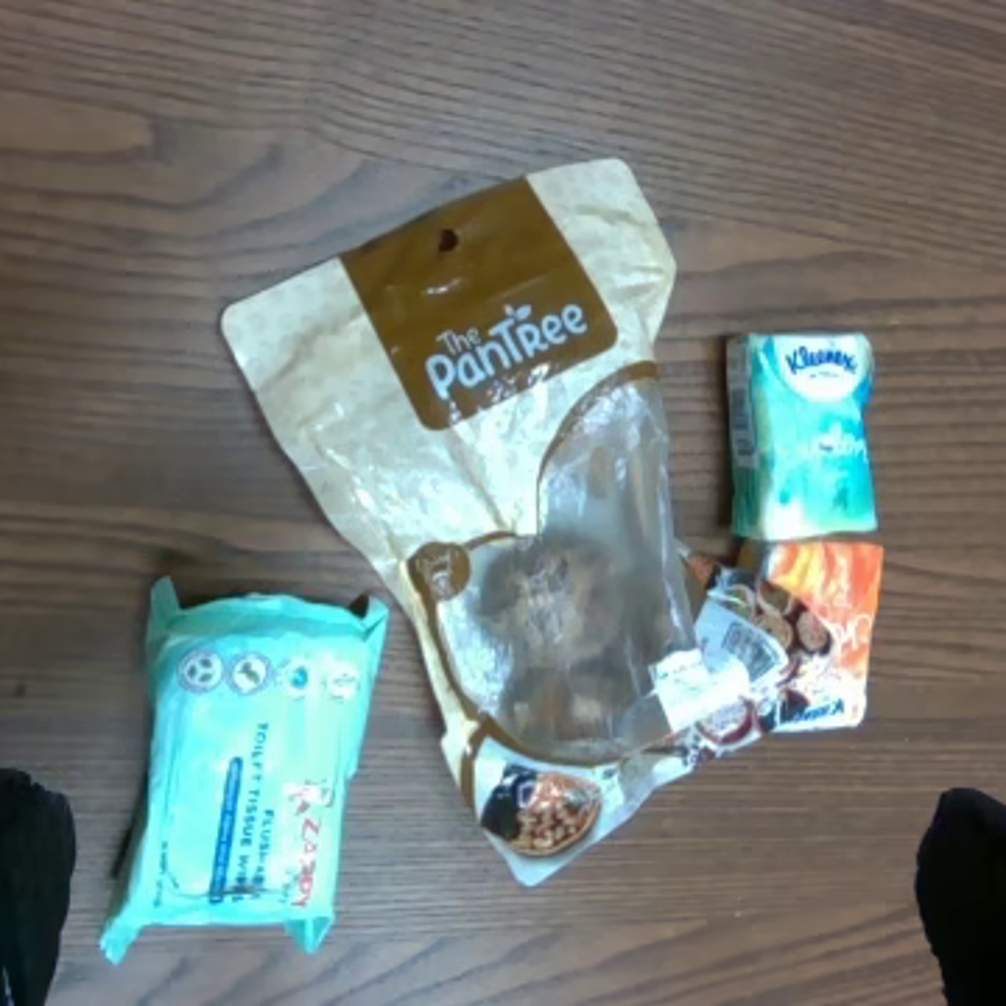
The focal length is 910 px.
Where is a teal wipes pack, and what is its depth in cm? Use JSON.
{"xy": [264, 660], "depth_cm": 29.3}
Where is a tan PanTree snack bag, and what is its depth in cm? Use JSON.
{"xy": [442, 359], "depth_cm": 28.5}
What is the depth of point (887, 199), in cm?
35.7
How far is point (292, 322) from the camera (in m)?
0.289
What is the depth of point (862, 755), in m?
0.395
